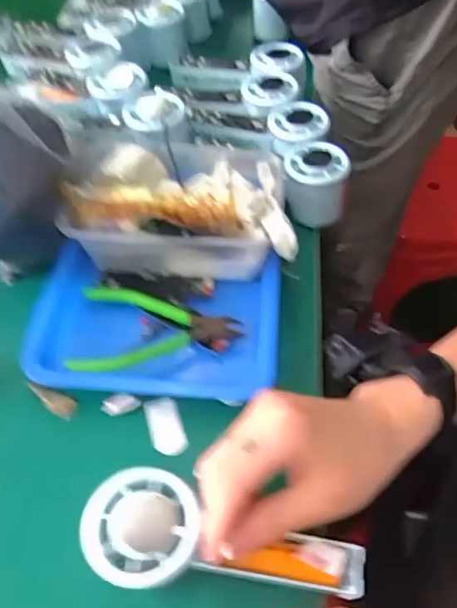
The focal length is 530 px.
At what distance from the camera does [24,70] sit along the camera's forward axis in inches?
23.33

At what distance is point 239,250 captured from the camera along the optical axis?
1.334 ft

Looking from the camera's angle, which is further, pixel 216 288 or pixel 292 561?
pixel 216 288

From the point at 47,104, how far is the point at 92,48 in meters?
0.077

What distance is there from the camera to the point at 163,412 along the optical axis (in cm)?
38.1

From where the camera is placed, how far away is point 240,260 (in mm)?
422

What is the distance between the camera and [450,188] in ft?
2.986

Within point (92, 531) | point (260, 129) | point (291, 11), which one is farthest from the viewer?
point (291, 11)

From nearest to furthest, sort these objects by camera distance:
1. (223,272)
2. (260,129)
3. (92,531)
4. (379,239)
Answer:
(92,531), (223,272), (260,129), (379,239)

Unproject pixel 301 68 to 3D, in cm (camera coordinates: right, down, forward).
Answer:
(7.9, -25.1, 54.3)

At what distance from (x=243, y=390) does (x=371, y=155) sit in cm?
37.6

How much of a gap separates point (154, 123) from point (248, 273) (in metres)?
0.171

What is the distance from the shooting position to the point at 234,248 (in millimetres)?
403

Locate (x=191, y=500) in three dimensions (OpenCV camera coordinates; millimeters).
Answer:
(-18, 107, 299)

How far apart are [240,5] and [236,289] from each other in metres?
0.519

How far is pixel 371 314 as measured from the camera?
96.7cm

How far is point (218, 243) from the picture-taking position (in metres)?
0.397

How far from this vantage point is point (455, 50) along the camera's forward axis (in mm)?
552

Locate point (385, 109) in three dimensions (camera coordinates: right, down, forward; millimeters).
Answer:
(178, -221, 569)

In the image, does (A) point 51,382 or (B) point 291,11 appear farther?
(B) point 291,11

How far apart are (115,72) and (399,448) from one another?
0.437 meters

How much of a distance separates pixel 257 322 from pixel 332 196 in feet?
0.432

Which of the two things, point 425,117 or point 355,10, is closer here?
point 355,10
